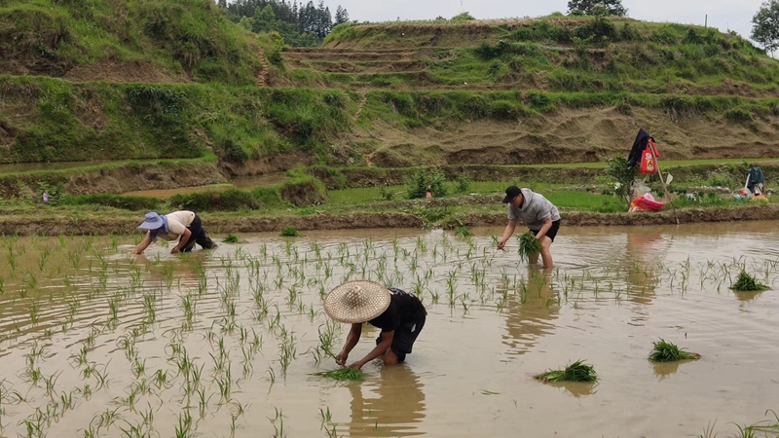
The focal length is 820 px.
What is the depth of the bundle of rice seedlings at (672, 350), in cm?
552.0
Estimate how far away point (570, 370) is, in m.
5.109
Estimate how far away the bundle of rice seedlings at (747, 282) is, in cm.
785.5
